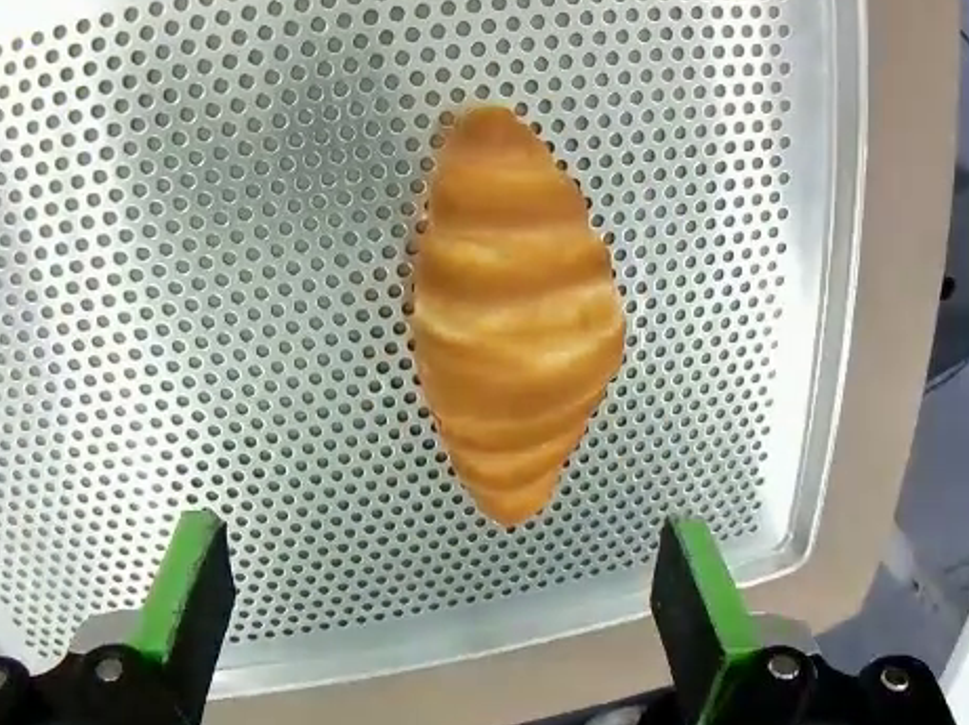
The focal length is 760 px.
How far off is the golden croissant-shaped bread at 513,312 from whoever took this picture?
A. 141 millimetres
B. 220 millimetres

B

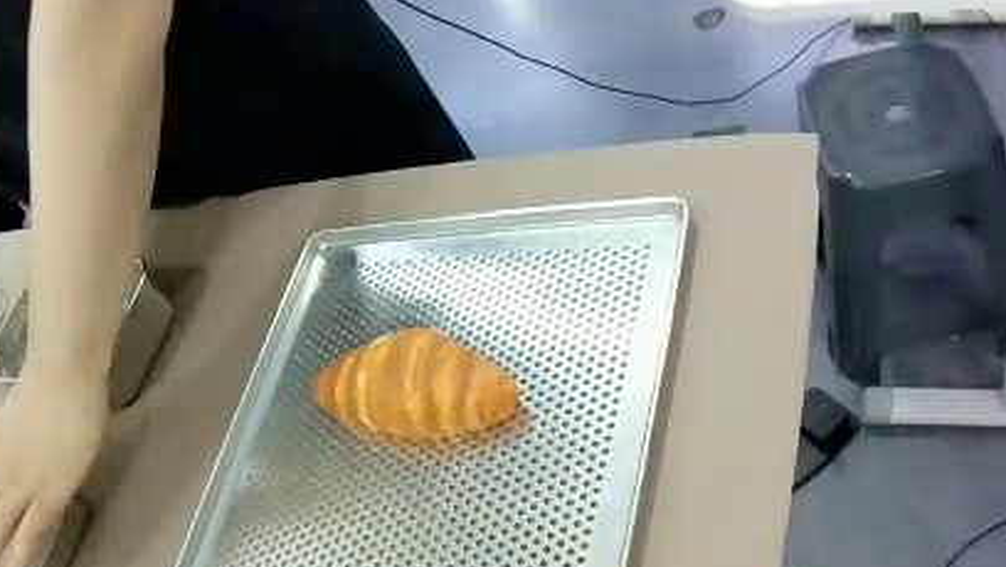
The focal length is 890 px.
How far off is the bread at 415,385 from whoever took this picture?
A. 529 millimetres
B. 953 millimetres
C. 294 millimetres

A

